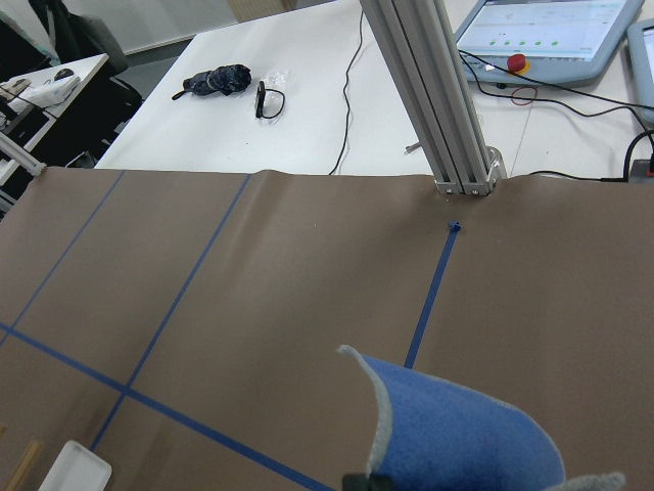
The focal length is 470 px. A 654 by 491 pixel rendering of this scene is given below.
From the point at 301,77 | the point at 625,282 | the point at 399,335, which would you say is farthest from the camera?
the point at 301,77

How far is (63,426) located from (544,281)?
688 millimetres

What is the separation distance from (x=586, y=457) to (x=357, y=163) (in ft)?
2.02

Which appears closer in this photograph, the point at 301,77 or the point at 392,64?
the point at 392,64

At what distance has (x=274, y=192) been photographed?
772 mm

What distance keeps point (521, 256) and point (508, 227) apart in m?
0.04

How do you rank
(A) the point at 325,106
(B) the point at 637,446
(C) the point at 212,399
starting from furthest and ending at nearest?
(A) the point at 325,106, (C) the point at 212,399, (B) the point at 637,446

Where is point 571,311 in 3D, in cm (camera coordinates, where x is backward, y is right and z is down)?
(-46.1, 23.8, 6.6)

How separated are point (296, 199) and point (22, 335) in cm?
59.4

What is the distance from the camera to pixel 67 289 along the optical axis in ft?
2.94

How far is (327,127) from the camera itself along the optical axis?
991mm

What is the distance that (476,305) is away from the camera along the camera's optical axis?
509mm

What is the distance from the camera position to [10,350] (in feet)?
2.87

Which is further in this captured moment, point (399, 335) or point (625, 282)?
point (399, 335)

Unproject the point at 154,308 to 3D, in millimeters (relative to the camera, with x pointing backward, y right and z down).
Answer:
(-751, -276, 102)

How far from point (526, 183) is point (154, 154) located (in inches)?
39.77

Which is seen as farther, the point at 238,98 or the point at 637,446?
the point at 238,98

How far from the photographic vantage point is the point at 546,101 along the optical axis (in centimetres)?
75.9

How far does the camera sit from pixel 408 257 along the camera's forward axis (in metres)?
0.58

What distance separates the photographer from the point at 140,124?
55.92 inches

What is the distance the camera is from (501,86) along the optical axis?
2.686 feet

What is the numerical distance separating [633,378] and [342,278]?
1.073 feet

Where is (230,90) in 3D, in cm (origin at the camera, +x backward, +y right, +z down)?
(-125.5, -26.0, -40.7)
